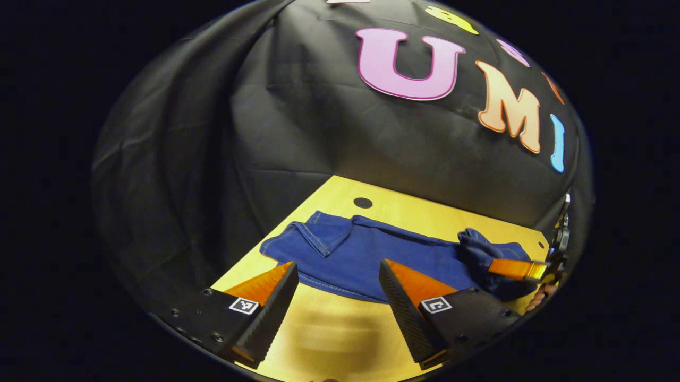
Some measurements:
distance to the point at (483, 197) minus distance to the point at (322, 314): 24.5 cm
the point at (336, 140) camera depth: 49.8 cm
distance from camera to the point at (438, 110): 34.9 cm
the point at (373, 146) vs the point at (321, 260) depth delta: 21.7 cm
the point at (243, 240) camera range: 63.0 cm
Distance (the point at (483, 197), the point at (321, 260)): 54.2 cm
